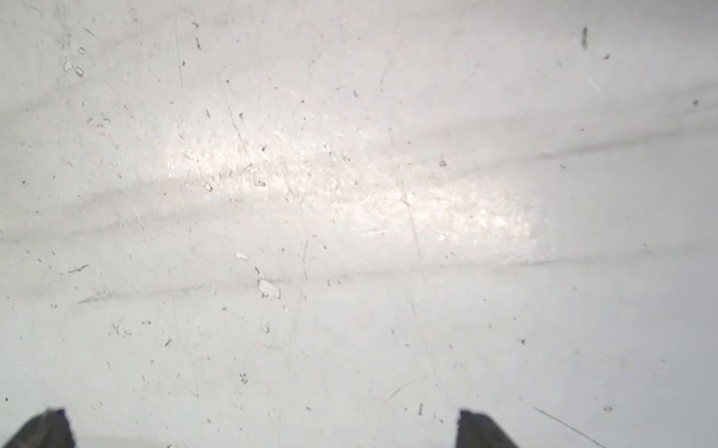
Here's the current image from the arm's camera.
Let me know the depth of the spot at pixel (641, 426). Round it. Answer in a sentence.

Judging by eye, the spot at pixel (641, 426) is 20 centimeters from the camera.

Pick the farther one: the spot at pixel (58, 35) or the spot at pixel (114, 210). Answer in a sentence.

Comparing the spot at pixel (114, 210) and the spot at pixel (58, 35), the more distant object is the spot at pixel (114, 210).

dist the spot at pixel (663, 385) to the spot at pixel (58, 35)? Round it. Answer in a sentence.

The vector from the spot at pixel (663, 385) to the spot at pixel (58, 35) has a length of 22 centimeters.

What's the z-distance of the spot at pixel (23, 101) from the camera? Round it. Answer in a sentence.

In camera coordinates, the spot at pixel (23, 101) has a depth of 19 centimeters.

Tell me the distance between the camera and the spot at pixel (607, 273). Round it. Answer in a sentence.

Looking through the camera, the spot at pixel (607, 273) is about 18 centimeters away.

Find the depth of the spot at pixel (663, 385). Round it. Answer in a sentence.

The spot at pixel (663, 385) is at a depth of 19 centimeters.

